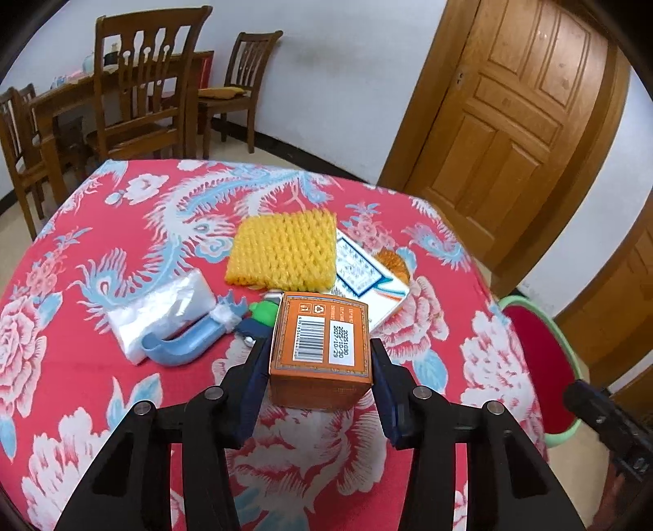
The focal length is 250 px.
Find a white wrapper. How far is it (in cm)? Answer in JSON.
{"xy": [171, 306], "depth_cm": 13.1}
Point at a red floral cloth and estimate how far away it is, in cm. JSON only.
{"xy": [141, 221], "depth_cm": 20.3}
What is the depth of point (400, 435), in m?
0.06
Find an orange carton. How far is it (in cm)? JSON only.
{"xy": [320, 364], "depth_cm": 9.9}
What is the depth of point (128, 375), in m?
0.12
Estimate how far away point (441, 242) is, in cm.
30.5
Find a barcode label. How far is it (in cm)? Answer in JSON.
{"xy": [309, 336], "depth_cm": 10.6}
